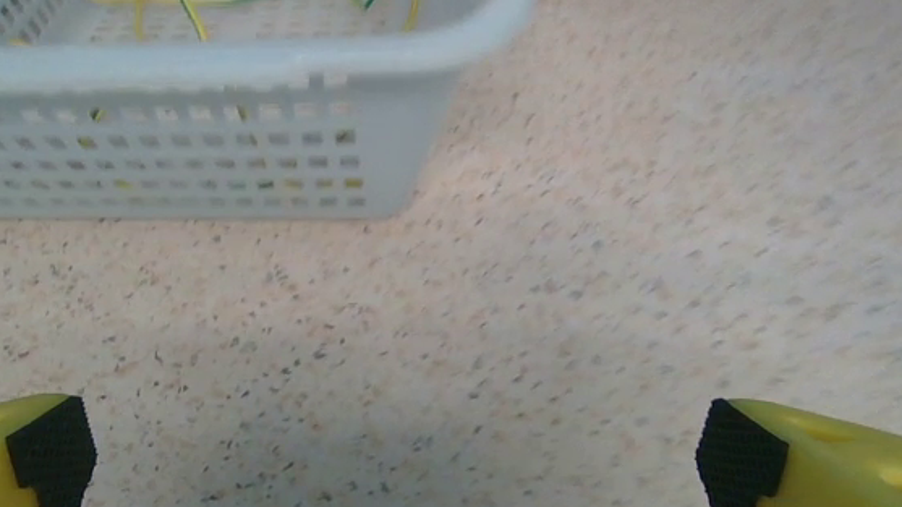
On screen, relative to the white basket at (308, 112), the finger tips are lower.
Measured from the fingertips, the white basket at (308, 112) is 126mm away.
